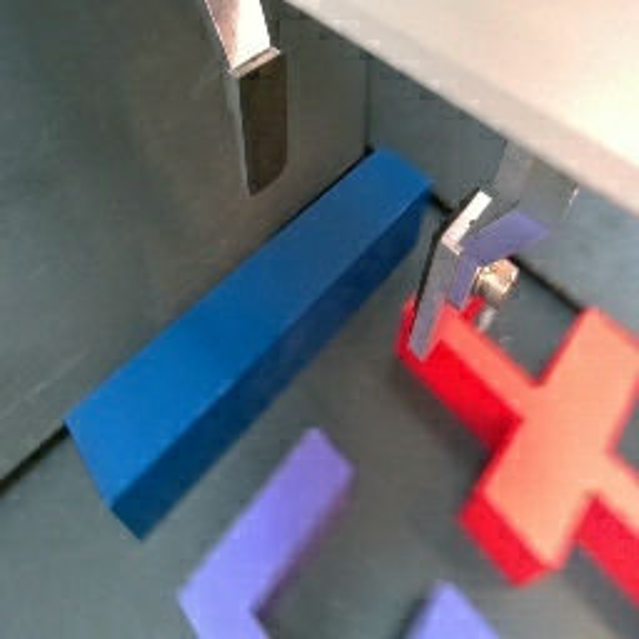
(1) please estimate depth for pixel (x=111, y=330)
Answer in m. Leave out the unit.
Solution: 0.191
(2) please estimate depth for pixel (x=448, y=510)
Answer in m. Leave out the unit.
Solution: 0.175
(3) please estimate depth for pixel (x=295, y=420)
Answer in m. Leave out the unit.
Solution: 0.194
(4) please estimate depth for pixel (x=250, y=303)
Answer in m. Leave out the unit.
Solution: 0.181
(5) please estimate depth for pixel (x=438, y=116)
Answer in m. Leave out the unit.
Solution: 0.261
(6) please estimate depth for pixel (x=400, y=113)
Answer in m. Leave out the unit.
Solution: 0.275
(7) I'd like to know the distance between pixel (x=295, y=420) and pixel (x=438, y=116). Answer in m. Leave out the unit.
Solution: 0.181
